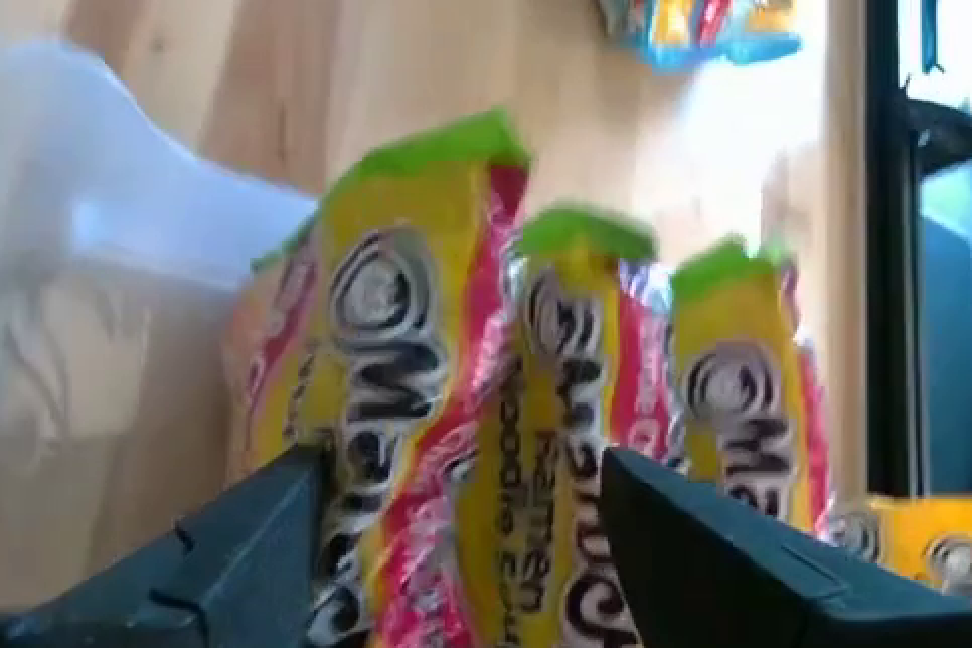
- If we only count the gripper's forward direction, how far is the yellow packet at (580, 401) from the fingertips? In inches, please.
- Around 0.3 inches.
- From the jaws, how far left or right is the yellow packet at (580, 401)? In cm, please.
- Right by 1.9 centimetres.
